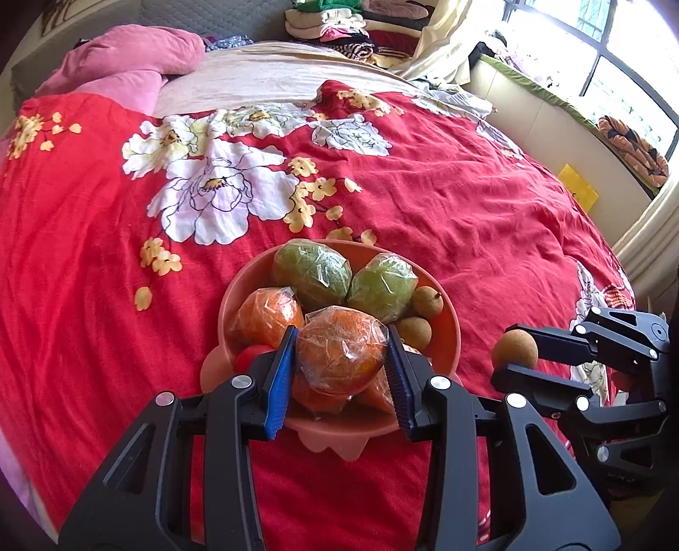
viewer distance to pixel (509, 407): 6.0 centimetres.
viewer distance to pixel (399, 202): 24.0 centimetres.
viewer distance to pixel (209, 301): 15.9 centimetres.
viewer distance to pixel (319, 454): 11.9 centimetres.
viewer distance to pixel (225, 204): 20.7 centimetres.
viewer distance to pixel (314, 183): 23.3 centimetres.
